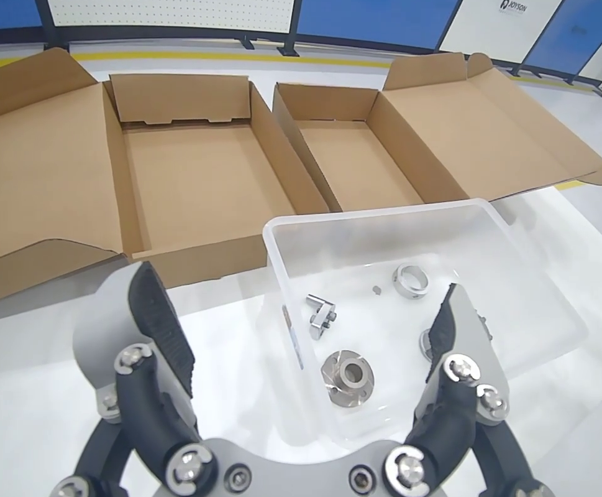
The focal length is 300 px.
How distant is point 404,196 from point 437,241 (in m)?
0.114

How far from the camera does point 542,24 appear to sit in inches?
95.90

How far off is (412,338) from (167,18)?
2.123m

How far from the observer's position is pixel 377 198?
493mm

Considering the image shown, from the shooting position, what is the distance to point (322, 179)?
38.8 cm

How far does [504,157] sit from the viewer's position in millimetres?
495

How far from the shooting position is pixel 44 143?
337mm

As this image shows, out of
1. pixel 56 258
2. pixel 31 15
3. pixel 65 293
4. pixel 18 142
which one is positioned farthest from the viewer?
pixel 31 15

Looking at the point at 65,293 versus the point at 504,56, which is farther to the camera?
the point at 504,56

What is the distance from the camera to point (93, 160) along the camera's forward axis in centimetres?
32.3

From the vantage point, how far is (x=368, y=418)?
28.4 cm

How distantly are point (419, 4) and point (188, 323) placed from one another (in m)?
2.571

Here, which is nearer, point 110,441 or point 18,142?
point 110,441

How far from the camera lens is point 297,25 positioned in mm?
1924

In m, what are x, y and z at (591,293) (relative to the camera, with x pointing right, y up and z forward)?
(0.485, -0.073, 0.480)

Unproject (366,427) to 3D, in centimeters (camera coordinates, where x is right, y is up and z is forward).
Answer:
(6.4, -17.5, 27.8)

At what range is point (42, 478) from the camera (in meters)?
0.202

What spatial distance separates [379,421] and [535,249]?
43.0 centimetres

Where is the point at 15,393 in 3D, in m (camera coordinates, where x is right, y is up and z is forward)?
(-0.258, -0.129, 0.233)

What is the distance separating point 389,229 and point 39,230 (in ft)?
1.223

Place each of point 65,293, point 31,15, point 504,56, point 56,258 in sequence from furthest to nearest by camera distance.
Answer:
point 504,56 > point 31,15 > point 65,293 > point 56,258

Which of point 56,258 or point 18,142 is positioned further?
point 18,142

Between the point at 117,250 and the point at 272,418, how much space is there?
0.212 meters
